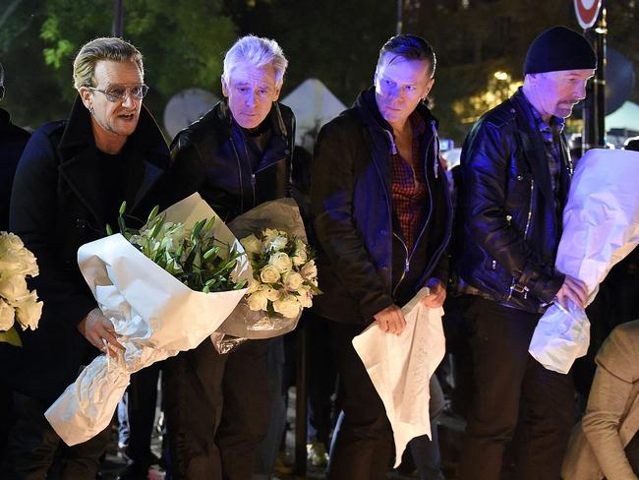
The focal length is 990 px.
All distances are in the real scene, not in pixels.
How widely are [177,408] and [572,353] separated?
1.91 m

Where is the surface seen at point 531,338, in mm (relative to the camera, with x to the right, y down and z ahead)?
(1067, 498, 4973)

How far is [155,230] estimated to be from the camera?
3881mm

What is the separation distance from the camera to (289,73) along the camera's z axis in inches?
768

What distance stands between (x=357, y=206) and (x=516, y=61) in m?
20.9

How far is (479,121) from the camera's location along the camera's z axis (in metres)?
5.06

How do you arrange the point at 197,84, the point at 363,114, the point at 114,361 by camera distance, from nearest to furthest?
the point at 114,361, the point at 363,114, the point at 197,84

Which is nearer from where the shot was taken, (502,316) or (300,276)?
(300,276)

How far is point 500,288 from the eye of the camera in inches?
194

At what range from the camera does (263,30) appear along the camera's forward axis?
18469 mm

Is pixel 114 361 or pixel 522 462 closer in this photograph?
pixel 114 361

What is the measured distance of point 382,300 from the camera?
4.62 m

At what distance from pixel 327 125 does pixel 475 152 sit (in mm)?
795

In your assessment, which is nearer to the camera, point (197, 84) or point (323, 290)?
point (323, 290)

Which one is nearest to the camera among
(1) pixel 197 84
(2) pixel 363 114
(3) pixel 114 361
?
(3) pixel 114 361

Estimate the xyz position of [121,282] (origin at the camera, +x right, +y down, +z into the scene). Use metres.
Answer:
(-0.76, 0.17, 3.81)

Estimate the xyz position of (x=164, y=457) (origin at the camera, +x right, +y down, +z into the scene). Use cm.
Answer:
(-81, 113, 513)

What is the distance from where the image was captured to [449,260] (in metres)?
5.22

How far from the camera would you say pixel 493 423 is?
4961 mm

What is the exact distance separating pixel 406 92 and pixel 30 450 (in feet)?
7.65

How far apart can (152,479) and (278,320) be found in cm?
177

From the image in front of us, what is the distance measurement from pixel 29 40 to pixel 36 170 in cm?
1093

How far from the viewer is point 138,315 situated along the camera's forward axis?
385 cm
